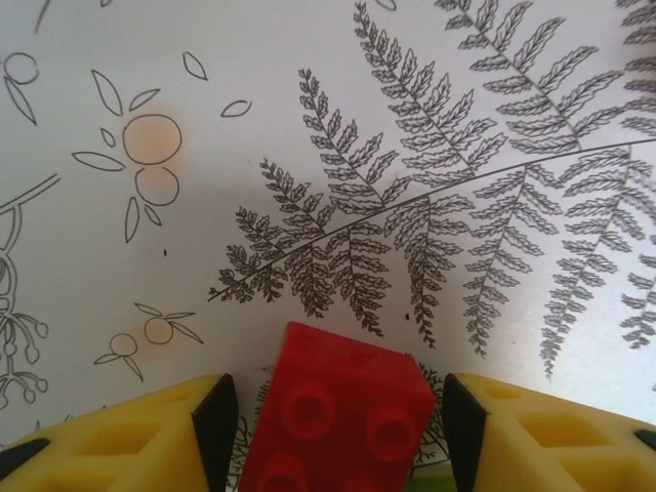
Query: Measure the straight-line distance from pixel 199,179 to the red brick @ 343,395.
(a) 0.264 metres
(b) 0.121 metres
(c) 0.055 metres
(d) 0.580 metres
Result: c
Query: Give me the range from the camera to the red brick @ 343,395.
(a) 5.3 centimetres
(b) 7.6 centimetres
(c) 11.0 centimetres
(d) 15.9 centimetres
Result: b
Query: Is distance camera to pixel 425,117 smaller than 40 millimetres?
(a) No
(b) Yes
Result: a
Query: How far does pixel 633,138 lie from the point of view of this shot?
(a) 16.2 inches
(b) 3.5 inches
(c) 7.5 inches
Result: b
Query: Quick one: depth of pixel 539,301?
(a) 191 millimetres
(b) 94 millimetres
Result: b
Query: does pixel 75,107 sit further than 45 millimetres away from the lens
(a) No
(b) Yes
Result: b
